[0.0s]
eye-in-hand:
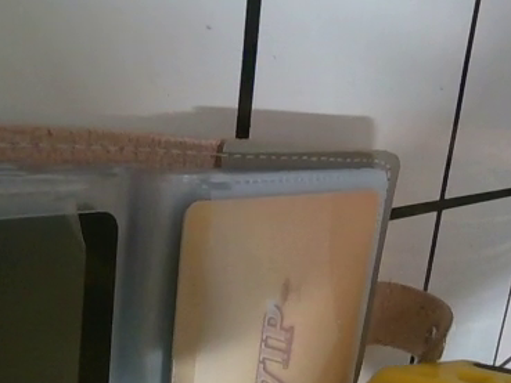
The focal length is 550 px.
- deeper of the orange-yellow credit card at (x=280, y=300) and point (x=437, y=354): point (x=437, y=354)
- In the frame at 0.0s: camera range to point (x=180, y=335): 10 cm
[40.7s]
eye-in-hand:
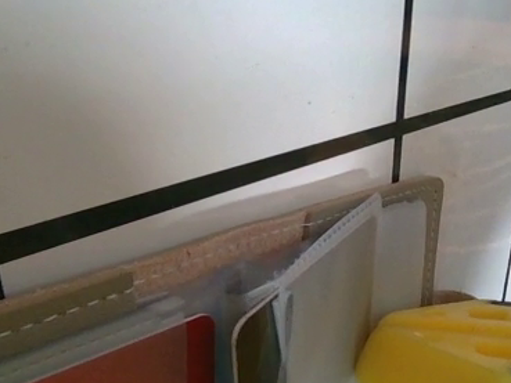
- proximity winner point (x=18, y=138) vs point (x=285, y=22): point (x=18, y=138)
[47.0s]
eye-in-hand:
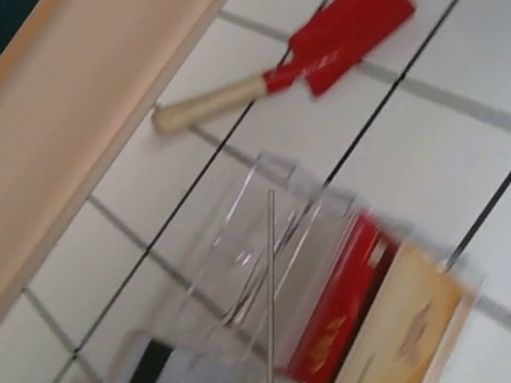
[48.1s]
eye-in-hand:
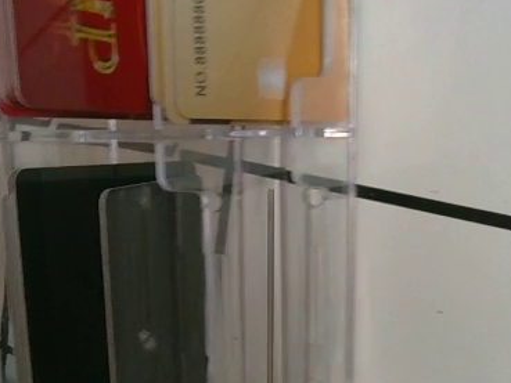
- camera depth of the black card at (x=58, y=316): 12 cm
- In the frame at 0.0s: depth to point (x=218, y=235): 10 cm
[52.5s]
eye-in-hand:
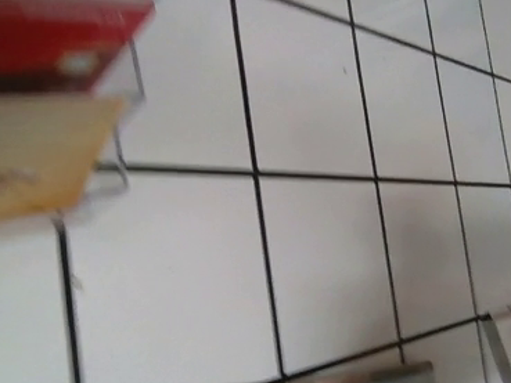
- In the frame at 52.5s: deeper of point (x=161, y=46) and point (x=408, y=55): point (x=408, y=55)
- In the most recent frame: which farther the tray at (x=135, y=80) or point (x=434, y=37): point (x=434, y=37)
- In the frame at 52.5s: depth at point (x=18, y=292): 18 cm
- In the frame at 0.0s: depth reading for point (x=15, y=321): 7 cm
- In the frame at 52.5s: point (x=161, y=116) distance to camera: 24 cm
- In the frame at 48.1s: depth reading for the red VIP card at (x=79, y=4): 12 cm
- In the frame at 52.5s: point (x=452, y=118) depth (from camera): 42 cm
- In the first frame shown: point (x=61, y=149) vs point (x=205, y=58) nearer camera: point (x=61, y=149)
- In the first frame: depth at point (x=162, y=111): 10 cm
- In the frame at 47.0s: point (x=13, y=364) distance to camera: 45 cm
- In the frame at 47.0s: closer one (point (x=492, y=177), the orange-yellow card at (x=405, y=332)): the orange-yellow card at (x=405, y=332)
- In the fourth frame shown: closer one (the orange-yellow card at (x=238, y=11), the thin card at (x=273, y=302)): the orange-yellow card
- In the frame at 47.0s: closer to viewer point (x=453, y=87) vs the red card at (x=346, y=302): the red card at (x=346, y=302)
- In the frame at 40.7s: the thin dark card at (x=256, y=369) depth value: 9 cm
